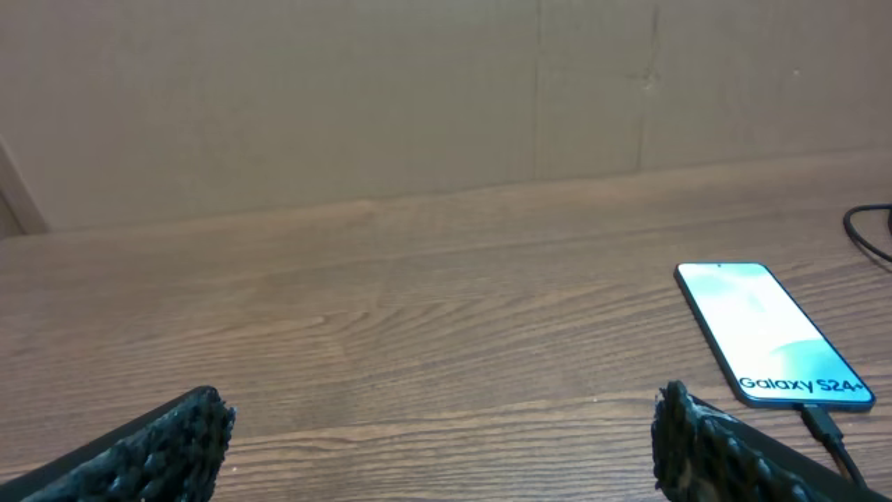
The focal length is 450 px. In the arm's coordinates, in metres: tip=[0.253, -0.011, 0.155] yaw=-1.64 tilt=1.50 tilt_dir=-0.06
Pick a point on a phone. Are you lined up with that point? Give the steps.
Phone: pixel (785, 367)
Spot straight below the gripper: below the picture
Error right in the picture ≈ 0.220 m
Error up in the picture ≈ 0.161 m
Picture right, in the arm's axes = (cos(yaw), sin(yaw)) = (cos(-1.64), sin(-1.64)) = (-0.069, -0.998)
Picture up, in the arm's axes = (-sin(yaw), cos(yaw)) = (0.998, -0.069)
Move = error right * picture right + error up * picture up = 0.220 * (-0.069, -0.998) + 0.161 * (0.998, -0.069) = (0.145, -0.231) m
New position = tip + move = (0.253, -0.011) + (0.145, -0.231) = (0.398, -0.242) m
Length of the move = sqrt(0.145^2 + (-0.231)^2) = 0.273 m
Lined up (within 0.02 m)? 0.273 >= 0.02, so no
